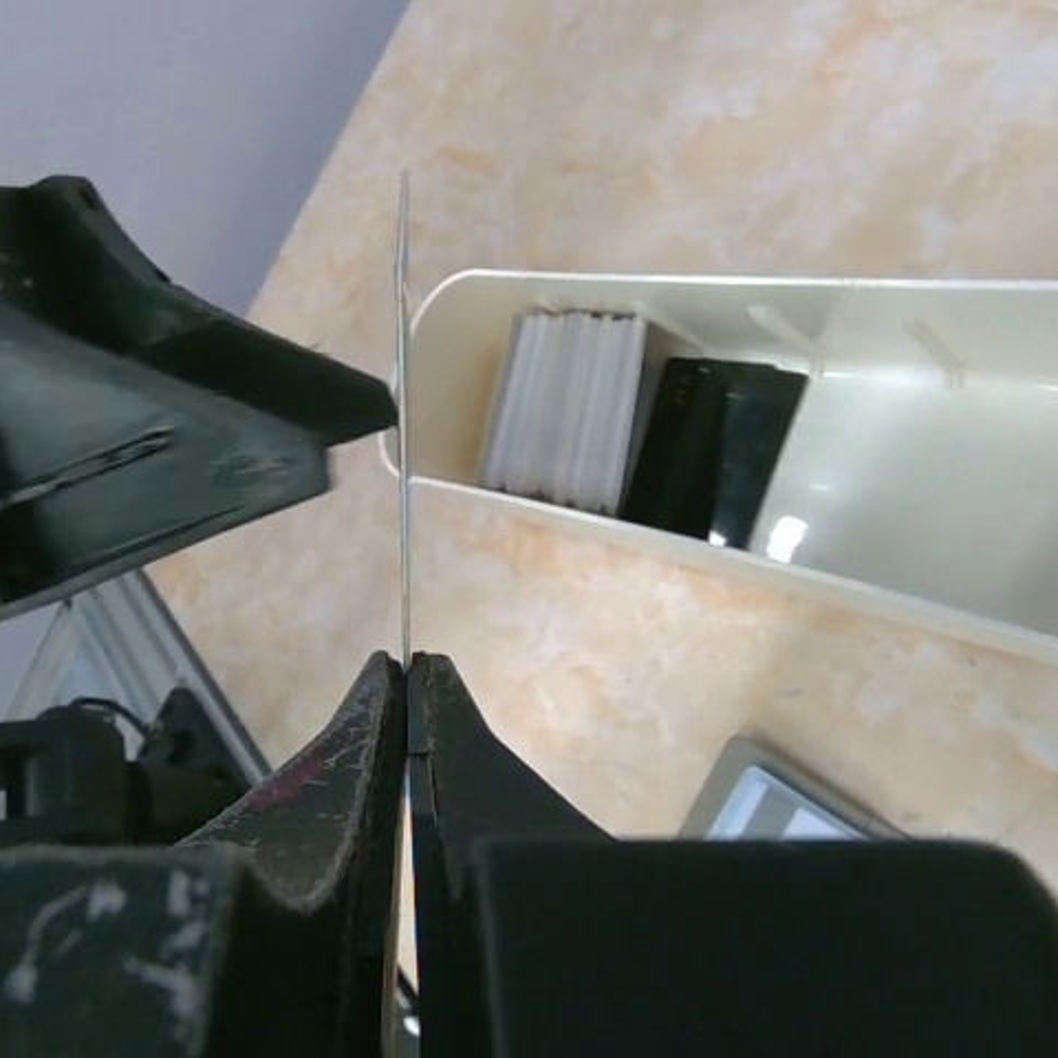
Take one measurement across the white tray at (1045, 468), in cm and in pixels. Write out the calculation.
Real size: about 11.7 cm
Opposite edges: (866, 611), (871, 281)
Size in pixels = sqrt((871 - 866)^2 + (611 - 281)^2) = 330 px
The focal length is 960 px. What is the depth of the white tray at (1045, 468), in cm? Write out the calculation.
Distance = focal length * real size / size in pixels = 960 * 11.7 / 330 = 34.0 cm
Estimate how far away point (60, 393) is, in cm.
20.5
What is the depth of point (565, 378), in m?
0.428
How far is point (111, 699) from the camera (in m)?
0.730
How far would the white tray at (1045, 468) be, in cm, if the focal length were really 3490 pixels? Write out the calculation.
Distance = focal length * real size / size in pixels = 3490 * 11.7 / 330 = 123.7 cm
